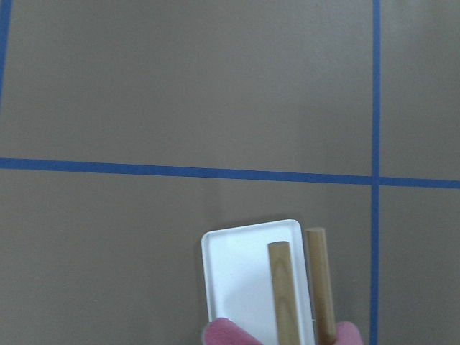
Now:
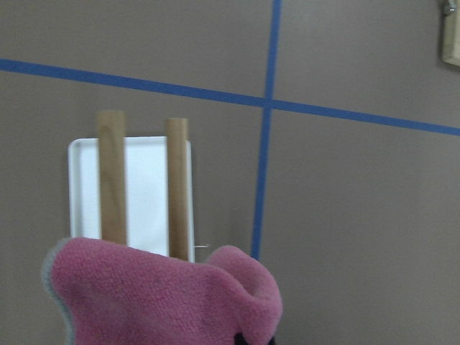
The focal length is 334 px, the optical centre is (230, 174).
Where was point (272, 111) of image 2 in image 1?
[381, 187]
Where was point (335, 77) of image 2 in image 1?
[436, 150]
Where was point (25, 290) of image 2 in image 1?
out of view
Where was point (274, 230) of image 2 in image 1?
[390, 299]
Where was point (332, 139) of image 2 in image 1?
[437, 208]
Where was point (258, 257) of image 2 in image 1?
[377, 324]
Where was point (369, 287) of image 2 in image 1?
out of view
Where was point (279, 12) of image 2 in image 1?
[382, 97]
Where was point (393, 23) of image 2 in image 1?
out of view
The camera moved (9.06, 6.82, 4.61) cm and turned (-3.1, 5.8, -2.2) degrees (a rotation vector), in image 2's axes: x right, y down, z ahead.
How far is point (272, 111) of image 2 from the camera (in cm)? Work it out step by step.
In image 1: (381, 187)
Lens distortion: small
With the camera's turn undone = (381, 187) rotated by (3.1, -5.8, 2.2) degrees = (342, 174)
Parallax in x = 342 - 272 = 70 px
Pixels from centre = 342 - 230 = 112 px
Depth = (focal length × move right - pixels from centre × move ahead) / parallax = (334 × 9.06 - 112 × 4.61) / 70 = (3026.04 - 516.32) / 70 = 2509.72 / 70 = 35.9 cm
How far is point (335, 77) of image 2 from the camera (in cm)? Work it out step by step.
In image 1: (436, 150)
Lens distortion: small
With the camera's turn undone = (436, 150) rotated by (3.1, -5.8, 2.2) degrees = (394, 140)
Parallax in y = 140 - 77 = 63 px
Pixels from centre = 140 - 174 = -34 px
Depth = (focal length × move down - pixels from centre × move ahead) / parallax = (334 × 6.82 - (-34) × 4.61) / 63 = (2277.88 - (-156.74)) / 63 = 2434.62 / 63 = 38.6 cm
